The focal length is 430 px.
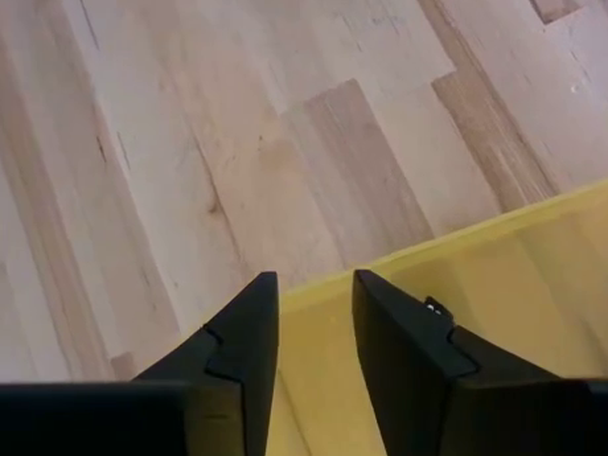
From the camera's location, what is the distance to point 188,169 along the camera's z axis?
0.228 m

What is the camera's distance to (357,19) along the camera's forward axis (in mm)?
219

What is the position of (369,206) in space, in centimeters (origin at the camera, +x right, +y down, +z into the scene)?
(3.1, -1.0, 21.0)

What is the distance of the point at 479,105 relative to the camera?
0.675ft

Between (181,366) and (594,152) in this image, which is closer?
(181,366)

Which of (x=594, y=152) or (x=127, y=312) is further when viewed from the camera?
(x=127, y=312)

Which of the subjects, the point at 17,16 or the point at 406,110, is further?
the point at 17,16

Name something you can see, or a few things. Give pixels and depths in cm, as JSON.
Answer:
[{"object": "yellow tray", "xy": [550, 291], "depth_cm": 19.3}]

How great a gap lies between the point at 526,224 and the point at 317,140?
0.104 m

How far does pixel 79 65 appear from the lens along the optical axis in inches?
9.64

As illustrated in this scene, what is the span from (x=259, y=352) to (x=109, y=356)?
19.0 cm

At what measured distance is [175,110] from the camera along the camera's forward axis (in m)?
0.232

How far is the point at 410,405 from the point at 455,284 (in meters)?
0.131

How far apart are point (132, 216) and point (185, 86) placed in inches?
3.01

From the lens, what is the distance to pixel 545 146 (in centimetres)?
19.9

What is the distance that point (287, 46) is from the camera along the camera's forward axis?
0.737 ft

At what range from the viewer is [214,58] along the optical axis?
231 millimetres

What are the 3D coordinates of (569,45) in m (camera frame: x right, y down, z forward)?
(0.122, -0.084, 0.201)
